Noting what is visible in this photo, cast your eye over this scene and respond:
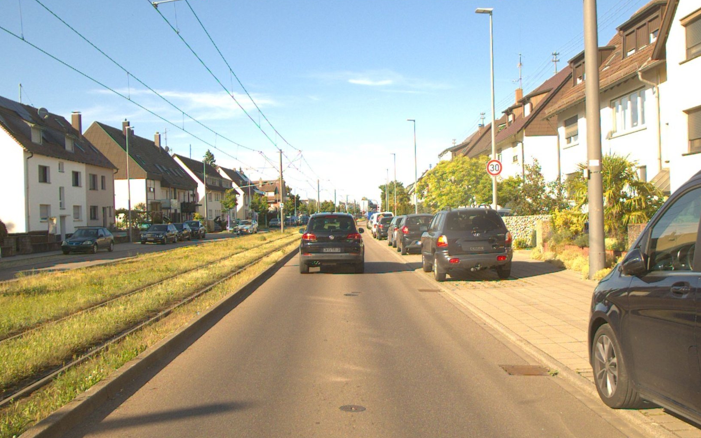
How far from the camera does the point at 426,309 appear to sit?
12.0 meters

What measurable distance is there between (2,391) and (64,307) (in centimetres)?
600

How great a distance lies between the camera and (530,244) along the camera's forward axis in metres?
25.8

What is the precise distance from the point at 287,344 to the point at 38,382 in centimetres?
301

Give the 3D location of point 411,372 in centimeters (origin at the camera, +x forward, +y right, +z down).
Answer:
(722, 63, 153)

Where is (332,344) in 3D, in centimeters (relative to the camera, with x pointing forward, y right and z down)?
(869, -23, 150)

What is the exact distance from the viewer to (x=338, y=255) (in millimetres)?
18527

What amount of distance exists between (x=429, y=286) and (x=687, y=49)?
40.9ft

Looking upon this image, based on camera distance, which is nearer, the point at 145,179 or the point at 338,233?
the point at 338,233

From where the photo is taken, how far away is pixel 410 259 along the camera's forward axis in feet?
82.5

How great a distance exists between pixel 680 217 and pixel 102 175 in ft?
216

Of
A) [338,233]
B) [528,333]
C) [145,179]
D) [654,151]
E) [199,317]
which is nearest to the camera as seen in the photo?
[528,333]

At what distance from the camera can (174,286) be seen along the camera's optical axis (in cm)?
1558

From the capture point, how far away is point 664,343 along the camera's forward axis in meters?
4.88

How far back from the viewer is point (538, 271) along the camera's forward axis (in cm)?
1751

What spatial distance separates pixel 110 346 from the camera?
775 centimetres

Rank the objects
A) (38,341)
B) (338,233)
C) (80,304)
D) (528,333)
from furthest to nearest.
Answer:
(338,233) > (80,304) > (528,333) > (38,341)

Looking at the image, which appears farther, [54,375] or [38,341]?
[38,341]

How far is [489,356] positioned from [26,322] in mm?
6972

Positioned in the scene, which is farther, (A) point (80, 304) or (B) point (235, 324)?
(A) point (80, 304)

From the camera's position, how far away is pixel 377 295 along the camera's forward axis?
14.2 metres

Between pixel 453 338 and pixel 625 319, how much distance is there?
3821 millimetres

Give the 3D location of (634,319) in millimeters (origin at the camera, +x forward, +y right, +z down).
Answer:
(5388, 2215, 747)
